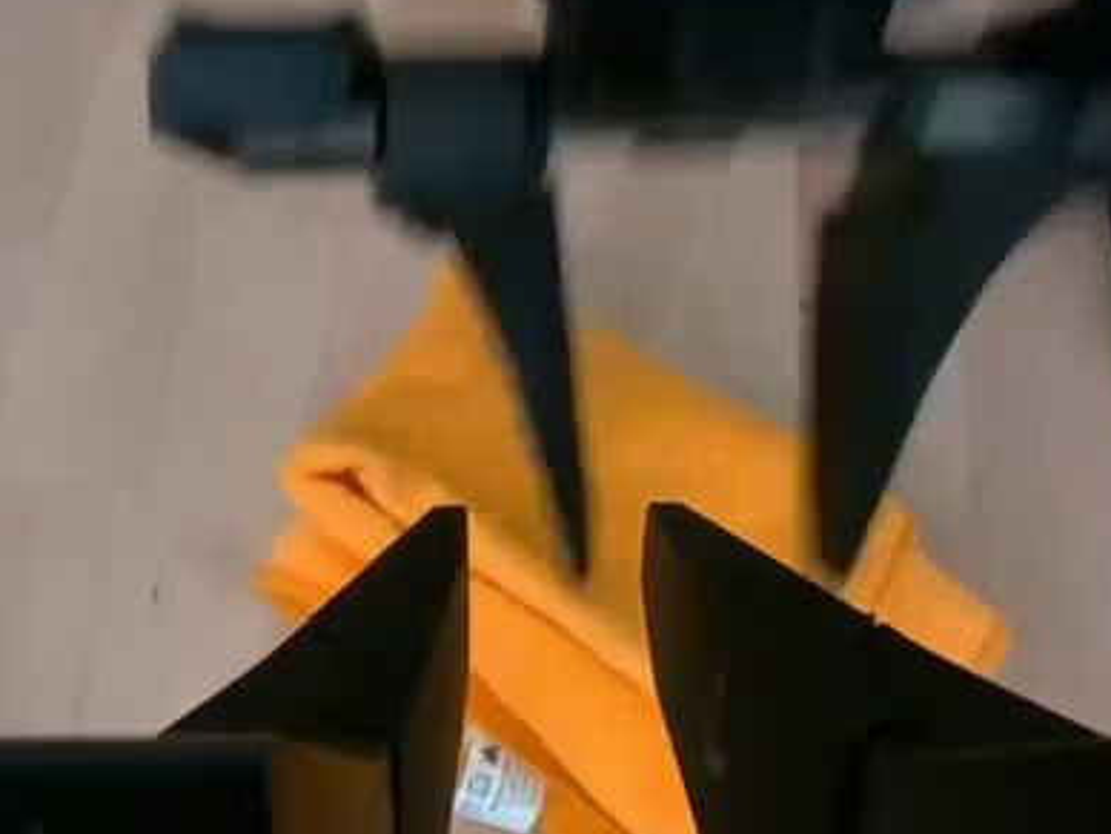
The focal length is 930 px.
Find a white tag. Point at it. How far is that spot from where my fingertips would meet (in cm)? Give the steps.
Where the fingertips would meet: at (549, 559), depth ≈ 11.0 cm
White tag: at (499, 789), depth ≈ 23.3 cm
Ahead = object depth − fingertip depth = 23.3 − 11.0 = 12.3 cm
Right of the fingertips ≈ -0.1 cm
Down from the fingertips ≈ 8.0 cm
Straight-line distance = √(ahead² + right² + down²) = √(12.3² + (-0.1)² + 8.0²) = 14.7 cm
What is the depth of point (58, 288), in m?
0.287
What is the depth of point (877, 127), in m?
0.155
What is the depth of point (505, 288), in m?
0.156
